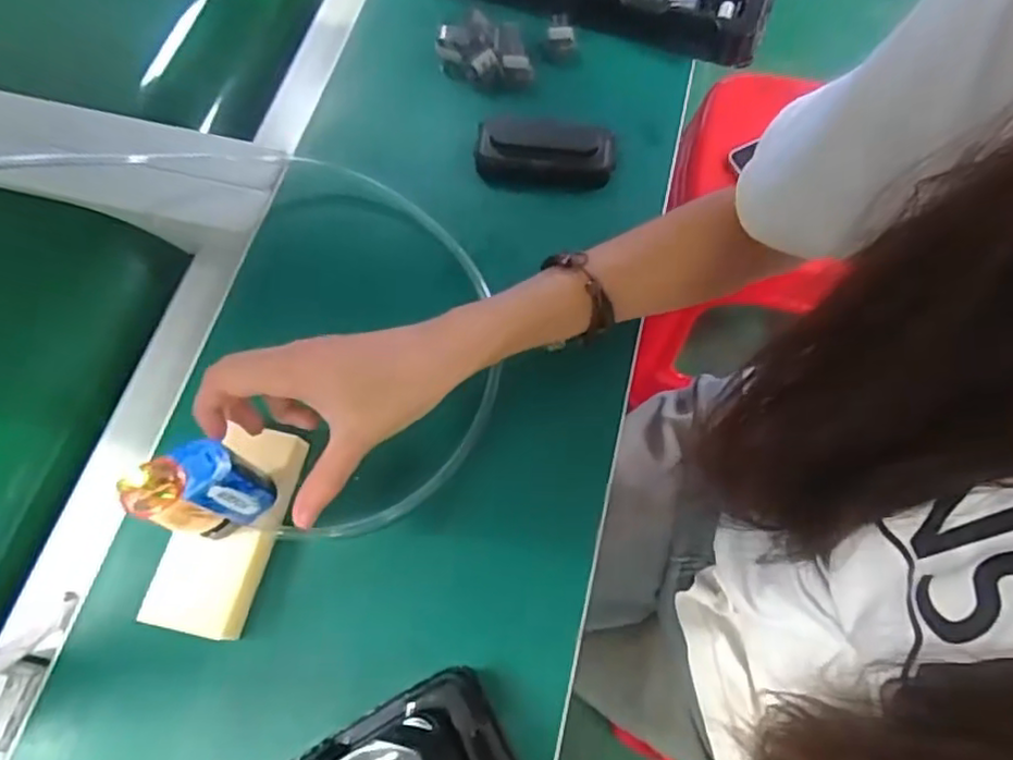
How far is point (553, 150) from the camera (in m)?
0.524
